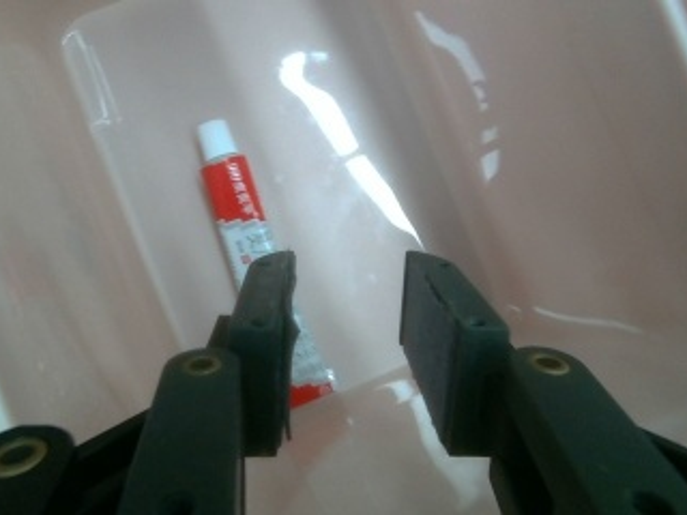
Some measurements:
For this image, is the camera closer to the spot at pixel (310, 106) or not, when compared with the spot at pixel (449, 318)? no
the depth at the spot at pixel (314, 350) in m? About 0.202 m.
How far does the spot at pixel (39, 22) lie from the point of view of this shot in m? The depth is 0.186 m.
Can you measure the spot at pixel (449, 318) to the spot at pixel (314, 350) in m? roughly 0.135 m
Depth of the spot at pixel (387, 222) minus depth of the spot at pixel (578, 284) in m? by 0.047 m
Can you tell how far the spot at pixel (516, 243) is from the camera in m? I'd say 0.196 m.
